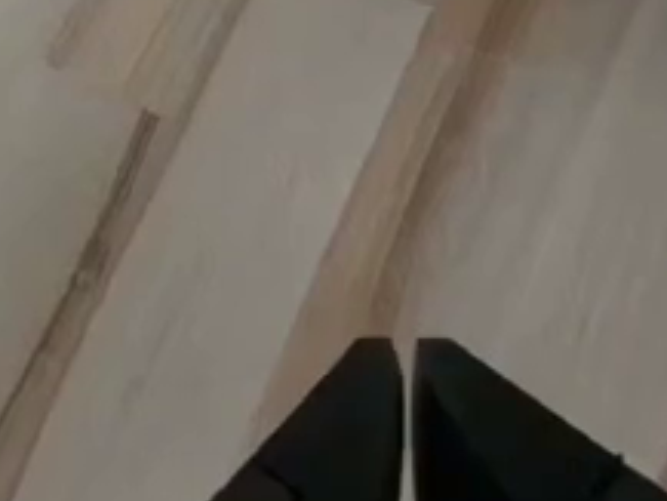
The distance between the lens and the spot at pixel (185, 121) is 24.0 centimeters.
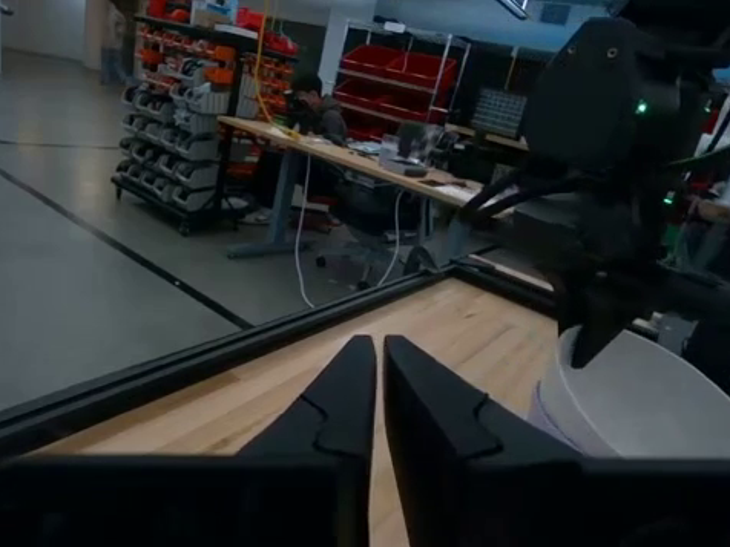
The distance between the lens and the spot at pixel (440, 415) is 7.0 centimeters.
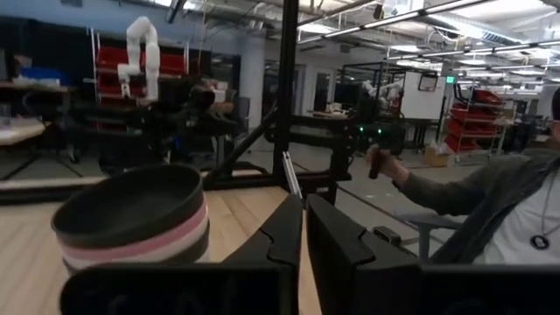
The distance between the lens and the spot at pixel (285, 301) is 3.7 centimeters.
